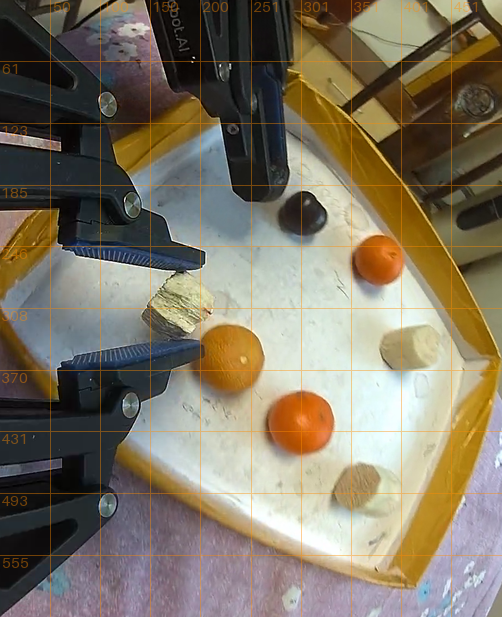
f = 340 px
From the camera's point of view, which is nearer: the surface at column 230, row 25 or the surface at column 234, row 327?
surface at column 230, row 25

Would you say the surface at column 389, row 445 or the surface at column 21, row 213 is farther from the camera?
surface at column 389, row 445

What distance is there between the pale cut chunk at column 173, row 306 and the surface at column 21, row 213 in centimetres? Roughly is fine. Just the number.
10

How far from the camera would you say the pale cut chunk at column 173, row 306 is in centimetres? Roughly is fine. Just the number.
12

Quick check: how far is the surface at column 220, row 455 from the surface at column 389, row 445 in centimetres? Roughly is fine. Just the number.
13

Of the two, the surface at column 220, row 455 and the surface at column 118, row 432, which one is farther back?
surface at column 220, row 455

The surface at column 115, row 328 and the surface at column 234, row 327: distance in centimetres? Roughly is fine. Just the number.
6

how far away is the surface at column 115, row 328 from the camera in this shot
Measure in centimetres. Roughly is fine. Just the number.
15

